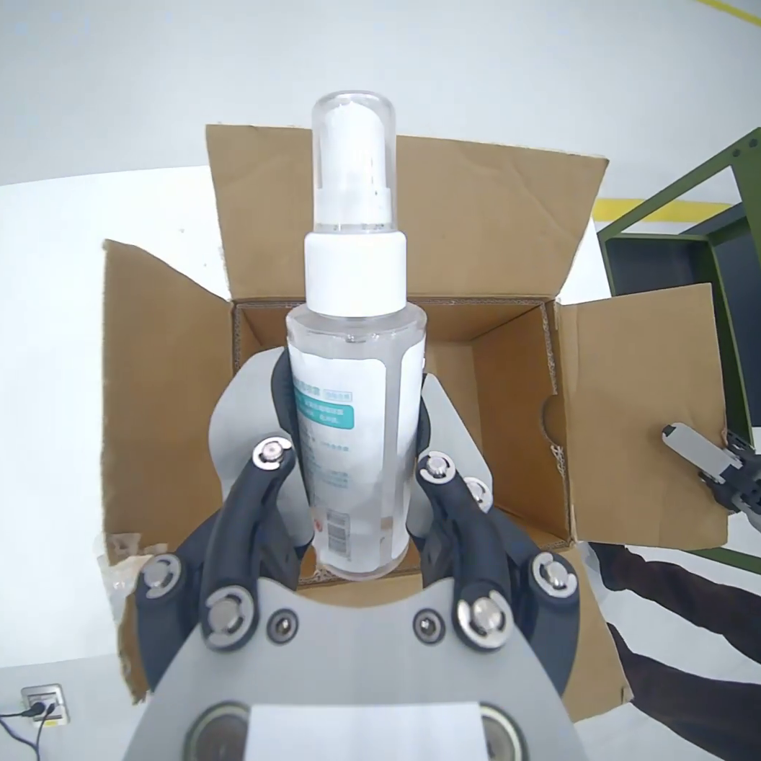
Guess the length of the bottle. Use a full sentence. -> The physical length of the bottle comes to roughly 6 inches.
For the bottle, is its width over 3 inches? Answer yes or no. -> no
Of the two, the box seen at (x=566, y=397) and the white label seen at (x=339, y=395), which one is farther back? Use a full sentence. -> Between the box seen at (x=566, y=397) and the white label seen at (x=339, y=395), the object deeper in the scene is the box.
